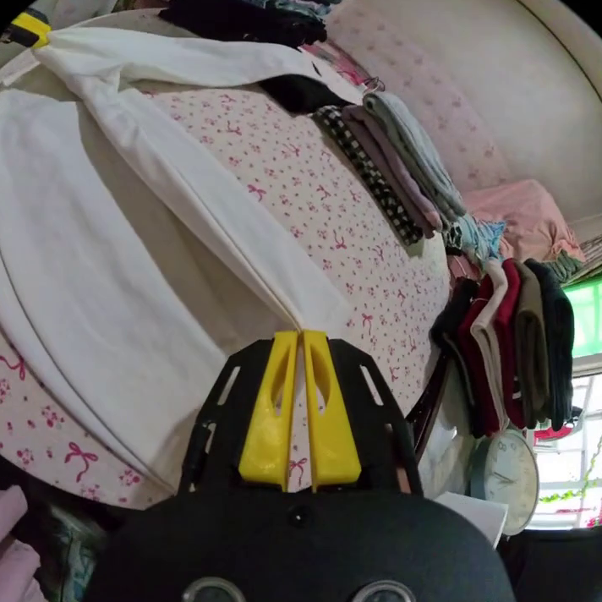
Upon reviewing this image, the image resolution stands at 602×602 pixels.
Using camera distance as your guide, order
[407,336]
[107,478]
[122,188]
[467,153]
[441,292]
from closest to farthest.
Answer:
1. [107,478]
2. [122,188]
3. [407,336]
4. [441,292]
5. [467,153]

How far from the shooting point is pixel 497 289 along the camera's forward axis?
18.61 inches

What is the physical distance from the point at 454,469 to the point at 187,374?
0.675 m

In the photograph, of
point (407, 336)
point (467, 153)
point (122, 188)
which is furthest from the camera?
point (467, 153)

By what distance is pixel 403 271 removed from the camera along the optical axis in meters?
0.544

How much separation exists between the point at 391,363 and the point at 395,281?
18.3 cm

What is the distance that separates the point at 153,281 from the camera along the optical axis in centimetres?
20.9

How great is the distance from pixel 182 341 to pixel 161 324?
1.03 inches

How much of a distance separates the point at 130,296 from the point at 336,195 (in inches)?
16.17

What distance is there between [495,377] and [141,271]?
0.699 meters

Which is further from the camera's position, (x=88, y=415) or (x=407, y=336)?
(x=407, y=336)

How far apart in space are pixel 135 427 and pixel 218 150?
0.375 meters

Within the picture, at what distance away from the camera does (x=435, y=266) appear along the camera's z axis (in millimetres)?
714

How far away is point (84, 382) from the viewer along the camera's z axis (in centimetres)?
14.6

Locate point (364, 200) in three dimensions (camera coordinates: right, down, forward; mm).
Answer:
(148, -236, 525)

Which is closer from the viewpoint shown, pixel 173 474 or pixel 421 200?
pixel 173 474

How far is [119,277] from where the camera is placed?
7.46 inches

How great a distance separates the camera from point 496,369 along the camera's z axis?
0.425 metres

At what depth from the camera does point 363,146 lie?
51.7 centimetres

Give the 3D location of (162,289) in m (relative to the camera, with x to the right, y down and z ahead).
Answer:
(-0.137, -0.015, 0.213)

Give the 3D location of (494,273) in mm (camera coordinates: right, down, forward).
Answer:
(537, -94, 538)

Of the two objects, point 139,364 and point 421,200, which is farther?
point 421,200

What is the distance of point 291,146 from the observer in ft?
1.385
